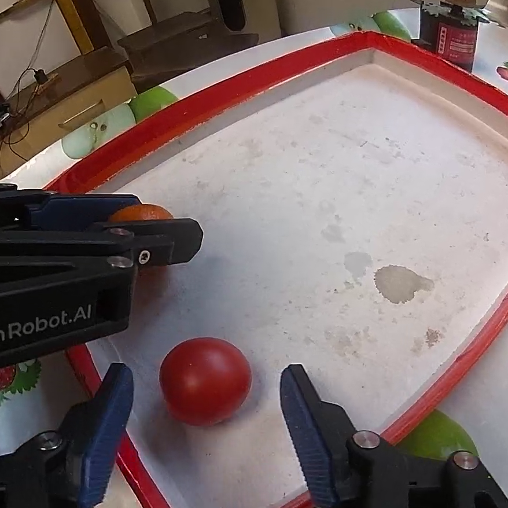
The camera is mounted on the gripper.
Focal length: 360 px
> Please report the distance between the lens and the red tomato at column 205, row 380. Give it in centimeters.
11.5cm
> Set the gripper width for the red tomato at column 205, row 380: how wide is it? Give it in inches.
1.3in
